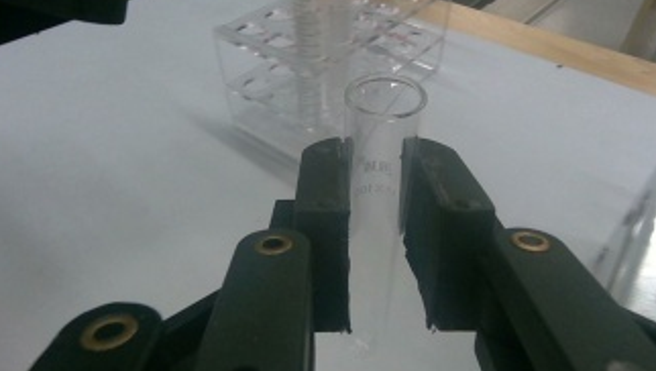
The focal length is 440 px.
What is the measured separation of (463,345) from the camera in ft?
0.651

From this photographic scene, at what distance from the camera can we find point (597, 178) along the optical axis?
10.61 inches

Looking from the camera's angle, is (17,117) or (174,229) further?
(17,117)

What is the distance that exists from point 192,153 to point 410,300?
171mm

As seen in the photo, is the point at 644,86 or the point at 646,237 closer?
the point at 646,237

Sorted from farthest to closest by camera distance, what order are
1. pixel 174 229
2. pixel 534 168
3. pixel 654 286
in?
1. pixel 534 168
2. pixel 174 229
3. pixel 654 286

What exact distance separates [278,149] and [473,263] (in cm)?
22.4

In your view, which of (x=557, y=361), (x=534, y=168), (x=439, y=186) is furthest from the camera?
(x=534, y=168)

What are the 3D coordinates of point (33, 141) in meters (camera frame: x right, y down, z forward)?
(-0.201, -0.030, 0.307)

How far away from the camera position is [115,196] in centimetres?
27.0

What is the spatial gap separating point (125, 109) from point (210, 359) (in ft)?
1.049

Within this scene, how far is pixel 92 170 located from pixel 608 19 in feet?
7.506

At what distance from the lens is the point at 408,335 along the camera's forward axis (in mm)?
203

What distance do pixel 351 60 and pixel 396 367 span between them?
0.558 feet

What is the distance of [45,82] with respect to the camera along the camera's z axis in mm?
360

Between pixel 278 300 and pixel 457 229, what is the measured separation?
35 millimetres

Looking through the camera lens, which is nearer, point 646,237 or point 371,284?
point 371,284

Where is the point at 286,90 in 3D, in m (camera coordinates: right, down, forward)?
(-0.025, -0.058, 0.271)

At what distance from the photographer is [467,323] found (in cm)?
8.5

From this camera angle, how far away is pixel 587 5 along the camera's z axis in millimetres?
2033

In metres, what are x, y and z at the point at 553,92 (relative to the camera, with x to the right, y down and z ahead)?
(0.175, -0.072, 0.335)

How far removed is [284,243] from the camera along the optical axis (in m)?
0.076

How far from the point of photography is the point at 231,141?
0.303m
